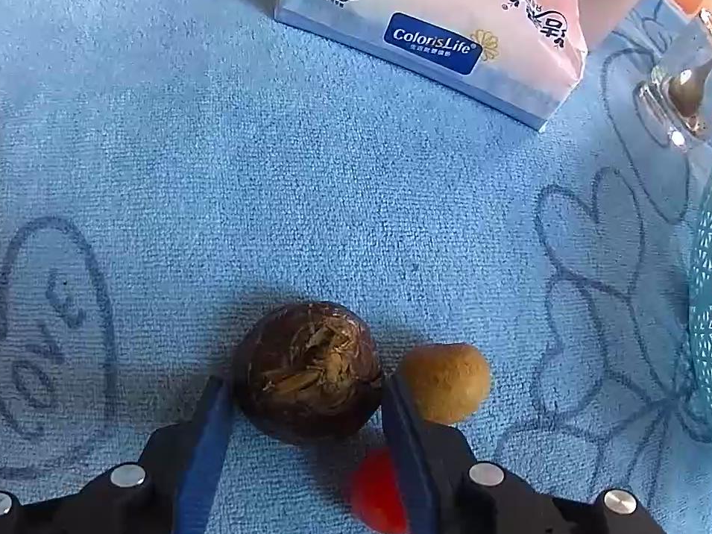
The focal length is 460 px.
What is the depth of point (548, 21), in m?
0.143
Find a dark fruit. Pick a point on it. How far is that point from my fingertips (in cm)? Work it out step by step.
Where the fingertips would meet: pixel (305, 390), depth ~ 13.1 cm
Dark fruit: pixel (304, 369), depth ~ 11.0 cm
Ahead = object depth - fingertip depth = 11.0 - 13.1 = -2.1 cm
Right of the fingertips ~ 0.0 cm
Down from the fingertips ~ -1.1 cm
Distance = sqrt(ahead**2 + right**2 + down**2) = sqrt((-2.1)**2 + 0.0**2 + (-1.1)**2) = 2.4 cm
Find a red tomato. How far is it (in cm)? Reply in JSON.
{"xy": [375, 487], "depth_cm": 11.0}
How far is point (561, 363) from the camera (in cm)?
14.7
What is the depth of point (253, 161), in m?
0.149
